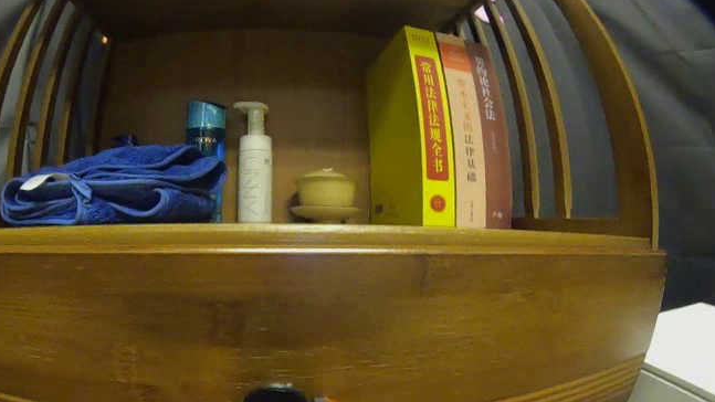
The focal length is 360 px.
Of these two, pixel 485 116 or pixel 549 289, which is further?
pixel 485 116

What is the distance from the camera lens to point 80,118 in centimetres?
39.5

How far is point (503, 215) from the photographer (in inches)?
16.24

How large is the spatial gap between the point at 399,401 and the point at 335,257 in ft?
0.27

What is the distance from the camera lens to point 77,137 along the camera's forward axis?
0.39 m

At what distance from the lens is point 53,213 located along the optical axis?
0.21 metres

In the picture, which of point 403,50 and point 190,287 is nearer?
point 190,287

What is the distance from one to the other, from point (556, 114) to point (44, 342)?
18.23 inches

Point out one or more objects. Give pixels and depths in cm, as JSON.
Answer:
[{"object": "teal tube", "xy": [206, 129], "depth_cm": 43.7}, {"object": "saucer", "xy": [326, 212], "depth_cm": 45.3}, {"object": "folded blue towel", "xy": [115, 187], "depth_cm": 21.9}, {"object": "countertop", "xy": [270, 236], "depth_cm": 13.3}, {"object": "white pump bottle", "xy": [254, 165], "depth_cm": 47.0}]

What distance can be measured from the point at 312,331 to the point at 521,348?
0.11m

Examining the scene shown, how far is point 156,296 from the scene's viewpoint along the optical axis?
0.12 metres

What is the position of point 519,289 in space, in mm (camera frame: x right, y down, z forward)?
(80, 44, 157)

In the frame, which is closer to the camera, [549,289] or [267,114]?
[549,289]

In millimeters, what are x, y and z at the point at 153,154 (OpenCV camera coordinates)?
(-179, -56, 289)

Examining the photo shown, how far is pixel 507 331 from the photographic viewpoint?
15.4 cm

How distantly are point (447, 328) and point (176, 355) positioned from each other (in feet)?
0.38

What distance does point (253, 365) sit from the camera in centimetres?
12.4

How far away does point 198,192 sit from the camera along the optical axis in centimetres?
30.8
